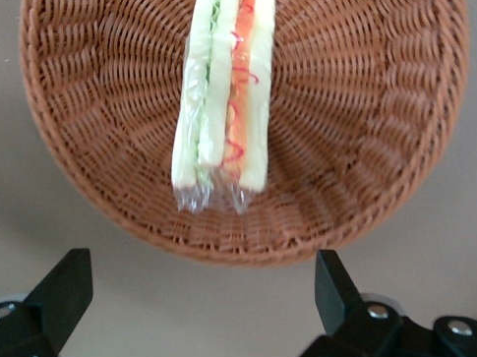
gap fingertips the basket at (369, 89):
18.2 centimeters
gap fingertips the sandwich:
9.1 centimeters
